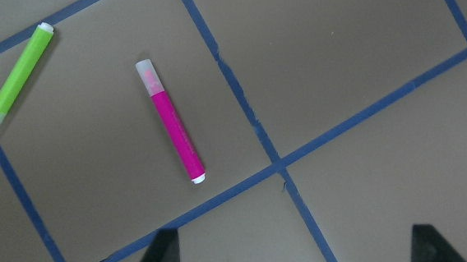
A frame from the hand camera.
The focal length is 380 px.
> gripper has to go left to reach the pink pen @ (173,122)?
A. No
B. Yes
B.
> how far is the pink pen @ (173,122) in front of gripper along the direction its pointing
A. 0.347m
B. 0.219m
B.
